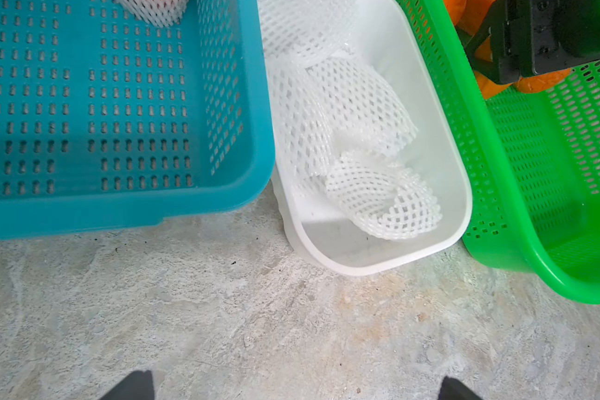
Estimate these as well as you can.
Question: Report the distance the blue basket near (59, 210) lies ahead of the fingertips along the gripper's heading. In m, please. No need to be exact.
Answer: 0.06

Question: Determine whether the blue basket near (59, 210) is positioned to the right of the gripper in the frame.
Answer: no

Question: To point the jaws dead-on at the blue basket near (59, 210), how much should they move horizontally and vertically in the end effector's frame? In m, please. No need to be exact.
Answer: 0.11 to the left and 0.02 up

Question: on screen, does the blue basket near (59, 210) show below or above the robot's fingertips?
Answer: above

